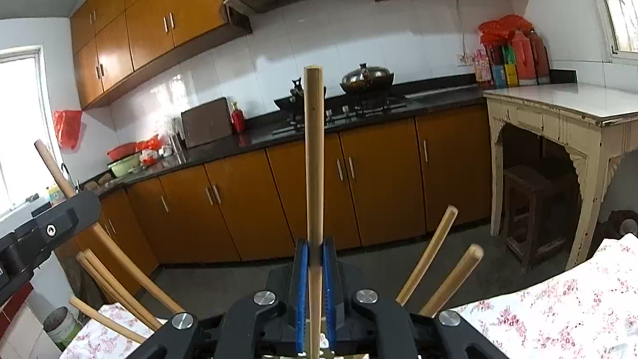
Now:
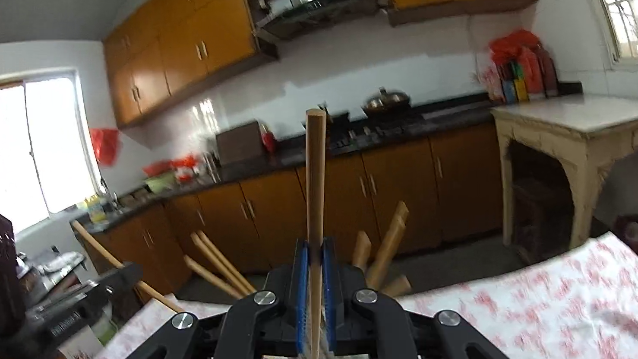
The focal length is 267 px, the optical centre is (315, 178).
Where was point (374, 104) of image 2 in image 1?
[355, 80]
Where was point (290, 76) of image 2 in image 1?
[263, 50]
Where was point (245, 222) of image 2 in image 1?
[211, 209]
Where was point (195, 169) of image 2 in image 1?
[160, 151]
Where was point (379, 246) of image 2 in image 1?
[357, 234]
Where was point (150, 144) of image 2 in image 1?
[115, 126]
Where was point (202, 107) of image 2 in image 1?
[168, 84]
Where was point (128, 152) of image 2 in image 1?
[91, 135]
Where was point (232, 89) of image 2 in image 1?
[200, 64]
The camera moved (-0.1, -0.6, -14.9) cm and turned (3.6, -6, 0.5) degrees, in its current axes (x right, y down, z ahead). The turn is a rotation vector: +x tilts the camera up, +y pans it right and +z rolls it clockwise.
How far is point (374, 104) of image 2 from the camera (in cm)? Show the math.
In image 1: (355, 80)
Lens distortion: small
With the camera's turn undone = (355, 80) rotated by (-3.6, 6, -0.5) degrees = (382, 96)
Shift in x = 382 - 374 = 8 px, too small to triangulate
Depth by eye ~ 152.0 cm
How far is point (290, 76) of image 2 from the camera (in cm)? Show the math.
In image 1: (263, 50)
Lens distortion: too large to triangulate
Depth by eye ~ 192.6 cm
